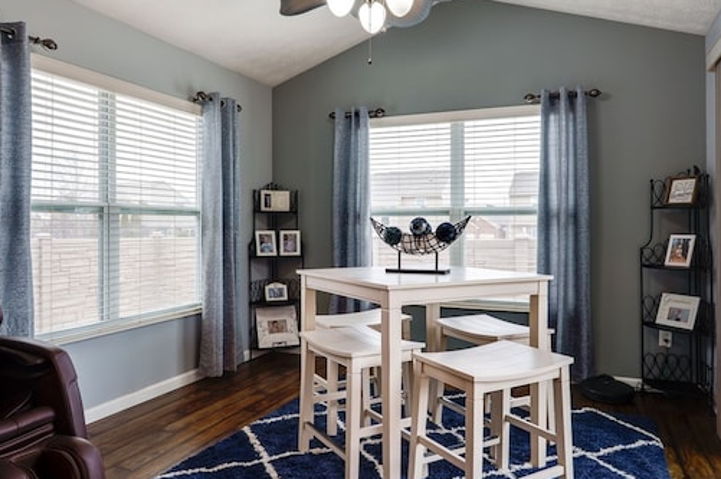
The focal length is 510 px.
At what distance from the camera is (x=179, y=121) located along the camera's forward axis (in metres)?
3.61

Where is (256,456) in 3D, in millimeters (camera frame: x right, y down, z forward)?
(-496, 1038, 2471)

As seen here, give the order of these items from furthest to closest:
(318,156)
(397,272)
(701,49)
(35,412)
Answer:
(318,156), (701,49), (397,272), (35,412)

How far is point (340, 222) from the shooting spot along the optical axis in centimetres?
415

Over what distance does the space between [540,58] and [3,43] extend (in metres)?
3.29

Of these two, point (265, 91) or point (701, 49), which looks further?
point (265, 91)

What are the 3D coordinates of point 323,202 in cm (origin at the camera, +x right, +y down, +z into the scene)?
(-32, -33, 440)

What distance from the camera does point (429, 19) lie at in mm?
3953

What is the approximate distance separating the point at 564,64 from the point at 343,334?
258 centimetres

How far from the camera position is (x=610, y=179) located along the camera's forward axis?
352cm

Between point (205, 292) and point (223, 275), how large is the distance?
20 centimetres

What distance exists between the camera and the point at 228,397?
335 cm

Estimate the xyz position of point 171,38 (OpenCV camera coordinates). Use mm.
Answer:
(-1277, -1365, 3400)

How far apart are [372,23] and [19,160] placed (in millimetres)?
1808

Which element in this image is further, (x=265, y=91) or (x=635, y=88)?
(x=265, y=91)

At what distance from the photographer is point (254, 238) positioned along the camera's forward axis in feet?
14.0

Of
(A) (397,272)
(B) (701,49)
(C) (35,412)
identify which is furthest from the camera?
(B) (701,49)

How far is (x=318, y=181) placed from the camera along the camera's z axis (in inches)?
174

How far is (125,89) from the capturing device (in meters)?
3.13

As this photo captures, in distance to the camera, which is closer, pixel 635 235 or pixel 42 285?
pixel 42 285

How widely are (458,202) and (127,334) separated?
252 cm

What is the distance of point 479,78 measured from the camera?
3844mm

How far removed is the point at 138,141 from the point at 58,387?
1939 mm
